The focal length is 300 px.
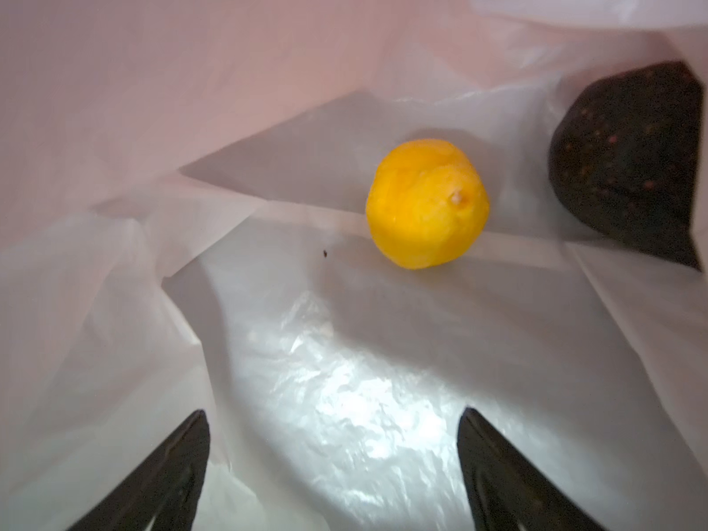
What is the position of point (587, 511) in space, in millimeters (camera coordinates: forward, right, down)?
(141, 100, 100)

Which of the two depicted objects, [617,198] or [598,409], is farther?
[598,409]

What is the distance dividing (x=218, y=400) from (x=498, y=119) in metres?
0.221

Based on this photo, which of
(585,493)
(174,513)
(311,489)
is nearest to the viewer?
(174,513)

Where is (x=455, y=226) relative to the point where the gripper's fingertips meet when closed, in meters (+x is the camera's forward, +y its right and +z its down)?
(0.026, 0.049, -0.063)

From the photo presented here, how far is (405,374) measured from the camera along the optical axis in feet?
0.527

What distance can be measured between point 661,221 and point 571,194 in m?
0.026

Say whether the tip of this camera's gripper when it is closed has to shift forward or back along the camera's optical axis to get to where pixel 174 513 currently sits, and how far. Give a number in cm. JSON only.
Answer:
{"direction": "back", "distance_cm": 1.8}

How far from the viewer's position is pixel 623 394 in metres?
0.141

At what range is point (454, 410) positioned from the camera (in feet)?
0.507

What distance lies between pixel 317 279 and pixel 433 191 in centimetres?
8.4

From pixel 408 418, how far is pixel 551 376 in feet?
0.227

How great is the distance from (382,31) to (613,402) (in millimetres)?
213

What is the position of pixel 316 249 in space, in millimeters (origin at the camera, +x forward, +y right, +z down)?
(176, -23, -9)

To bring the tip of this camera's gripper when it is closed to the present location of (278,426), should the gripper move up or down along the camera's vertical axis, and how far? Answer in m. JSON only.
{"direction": "down", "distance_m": 0.040}

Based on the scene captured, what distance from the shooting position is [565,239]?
5.90 inches

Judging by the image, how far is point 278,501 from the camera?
0.556 ft

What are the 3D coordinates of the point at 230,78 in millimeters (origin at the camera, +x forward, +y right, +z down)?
(199, -87, -123)

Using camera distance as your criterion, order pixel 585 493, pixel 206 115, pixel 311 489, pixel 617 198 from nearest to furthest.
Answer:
1. pixel 617 198
2. pixel 585 493
3. pixel 311 489
4. pixel 206 115

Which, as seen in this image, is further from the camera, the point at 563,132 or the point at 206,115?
the point at 206,115

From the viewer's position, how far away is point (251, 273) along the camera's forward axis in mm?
185

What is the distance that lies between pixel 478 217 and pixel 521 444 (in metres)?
0.103

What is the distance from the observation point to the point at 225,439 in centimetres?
18.0

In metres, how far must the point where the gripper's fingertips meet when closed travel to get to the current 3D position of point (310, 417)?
0.083

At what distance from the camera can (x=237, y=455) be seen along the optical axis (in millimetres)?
177

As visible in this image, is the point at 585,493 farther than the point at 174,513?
Yes

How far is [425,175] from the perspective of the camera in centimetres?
12.0
